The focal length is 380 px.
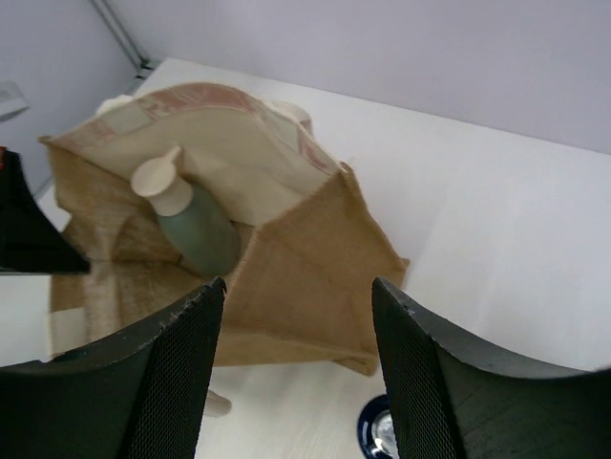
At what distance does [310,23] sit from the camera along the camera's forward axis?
54.9 cm

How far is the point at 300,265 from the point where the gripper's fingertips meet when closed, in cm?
14.7

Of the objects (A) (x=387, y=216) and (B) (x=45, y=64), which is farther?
(B) (x=45, y=64)

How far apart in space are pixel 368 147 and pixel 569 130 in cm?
26.9

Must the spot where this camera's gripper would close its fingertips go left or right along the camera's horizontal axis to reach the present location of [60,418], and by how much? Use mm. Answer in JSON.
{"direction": "left", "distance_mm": 32}

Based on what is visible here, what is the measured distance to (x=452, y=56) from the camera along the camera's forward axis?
48.7cm

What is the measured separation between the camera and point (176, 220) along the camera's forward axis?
1.305ft

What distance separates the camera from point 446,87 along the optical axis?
0.531m

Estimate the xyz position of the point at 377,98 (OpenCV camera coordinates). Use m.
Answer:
(0.118, -0.219, 0.610)

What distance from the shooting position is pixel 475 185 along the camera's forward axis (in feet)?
1.687

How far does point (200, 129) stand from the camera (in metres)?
0.364

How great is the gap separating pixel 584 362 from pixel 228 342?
0.378 meters

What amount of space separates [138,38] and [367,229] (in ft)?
2.433

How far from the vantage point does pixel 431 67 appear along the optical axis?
515 millimetres

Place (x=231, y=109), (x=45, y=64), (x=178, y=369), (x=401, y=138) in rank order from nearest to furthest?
(x=178, y=369) → (x=231, y=109) → (x=401, y=138) → (x=45, y=64)

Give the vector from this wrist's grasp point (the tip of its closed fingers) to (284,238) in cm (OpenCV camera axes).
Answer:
(-1.0, -1.6, 11.0)

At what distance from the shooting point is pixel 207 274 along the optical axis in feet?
1.632

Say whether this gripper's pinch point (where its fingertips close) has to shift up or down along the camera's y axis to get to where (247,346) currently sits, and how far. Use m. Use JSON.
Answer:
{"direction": "down", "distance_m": 0.067}

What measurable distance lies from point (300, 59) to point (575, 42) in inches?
14.92

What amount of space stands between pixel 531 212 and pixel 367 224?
0.306 m

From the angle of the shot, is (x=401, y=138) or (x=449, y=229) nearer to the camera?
(x=449, y=229)

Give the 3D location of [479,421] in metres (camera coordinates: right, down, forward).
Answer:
(0.029, 0.031, 0.061)

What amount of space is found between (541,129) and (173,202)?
496 mm

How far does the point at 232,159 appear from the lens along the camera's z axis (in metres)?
0.405

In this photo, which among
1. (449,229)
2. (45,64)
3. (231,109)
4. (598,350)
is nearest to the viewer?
(231,109)

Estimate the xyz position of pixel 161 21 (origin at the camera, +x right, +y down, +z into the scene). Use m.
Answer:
(-0.272, -0.399, 0.701)

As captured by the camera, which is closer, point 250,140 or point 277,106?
point 277,106
